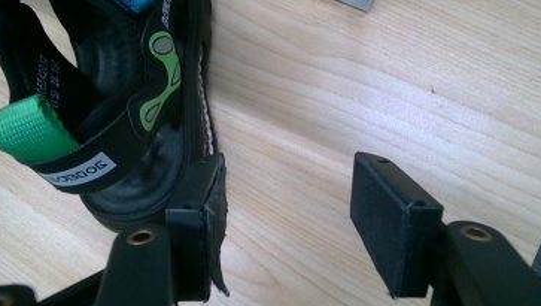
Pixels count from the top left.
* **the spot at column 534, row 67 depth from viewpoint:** 17.8 cm
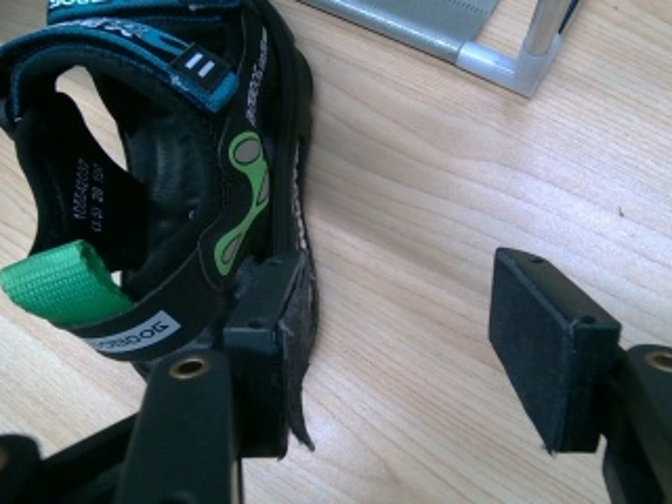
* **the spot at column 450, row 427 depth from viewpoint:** 16.7 cm
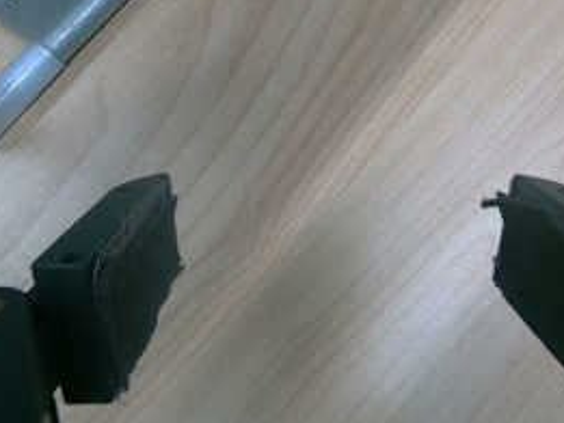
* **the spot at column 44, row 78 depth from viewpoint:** 15.3 cm
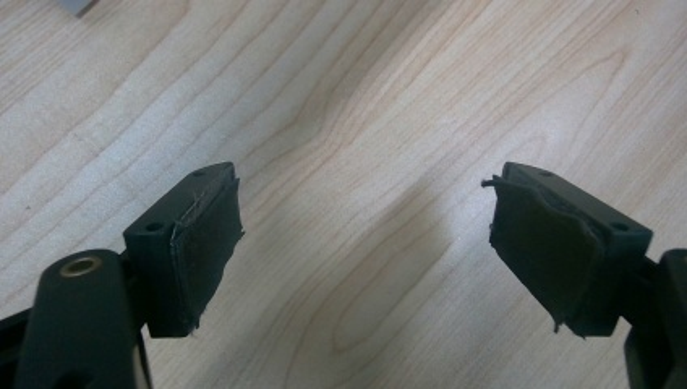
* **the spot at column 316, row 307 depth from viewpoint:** 11.5 cm
